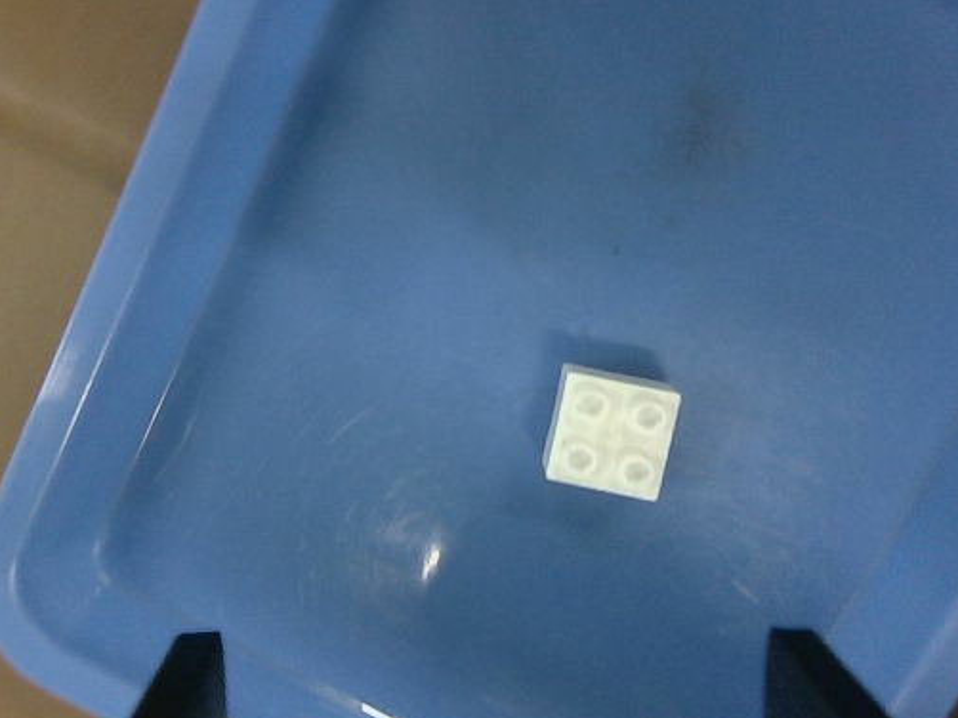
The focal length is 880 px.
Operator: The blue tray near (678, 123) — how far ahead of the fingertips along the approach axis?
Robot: 11.5 cm
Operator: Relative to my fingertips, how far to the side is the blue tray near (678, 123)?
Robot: 6.2 cm right
